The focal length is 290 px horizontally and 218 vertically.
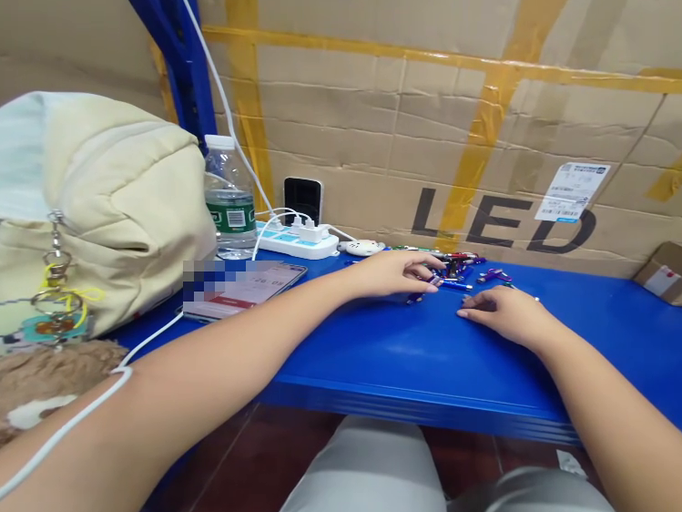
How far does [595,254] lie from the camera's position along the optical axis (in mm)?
487

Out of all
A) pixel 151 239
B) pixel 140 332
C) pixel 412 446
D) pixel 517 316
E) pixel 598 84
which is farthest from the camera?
pixel 412 446

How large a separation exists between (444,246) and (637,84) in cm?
40.9

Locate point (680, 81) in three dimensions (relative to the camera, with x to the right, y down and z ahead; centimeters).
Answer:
(45.3, -31.0, 32.2)

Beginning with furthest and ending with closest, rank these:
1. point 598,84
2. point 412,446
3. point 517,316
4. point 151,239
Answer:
point 412,446, point 598,84, point 517,316, point 151,239

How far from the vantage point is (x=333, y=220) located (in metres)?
0.596

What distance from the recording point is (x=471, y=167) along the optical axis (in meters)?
0.460

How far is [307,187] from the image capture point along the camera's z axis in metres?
0.603

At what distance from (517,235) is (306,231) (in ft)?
1.301

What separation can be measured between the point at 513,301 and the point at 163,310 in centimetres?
38.2

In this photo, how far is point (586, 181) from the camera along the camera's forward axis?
0.423 meters

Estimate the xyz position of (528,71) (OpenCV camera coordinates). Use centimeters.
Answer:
(26.2, -34.2, 37.3)

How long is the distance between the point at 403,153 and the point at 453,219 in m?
0.178

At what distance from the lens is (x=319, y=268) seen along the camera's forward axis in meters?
0.519

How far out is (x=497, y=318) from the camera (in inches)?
11.55

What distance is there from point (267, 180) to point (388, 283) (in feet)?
1.248

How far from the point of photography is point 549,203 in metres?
0.457

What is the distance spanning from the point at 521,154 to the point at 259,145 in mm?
439

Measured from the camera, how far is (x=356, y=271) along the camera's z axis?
0.310 metres

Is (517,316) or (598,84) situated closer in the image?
(517,316)

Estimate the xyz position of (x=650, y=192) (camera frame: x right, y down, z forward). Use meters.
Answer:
(0.513, -0.140, 0.401)

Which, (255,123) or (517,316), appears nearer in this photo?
(517,316)
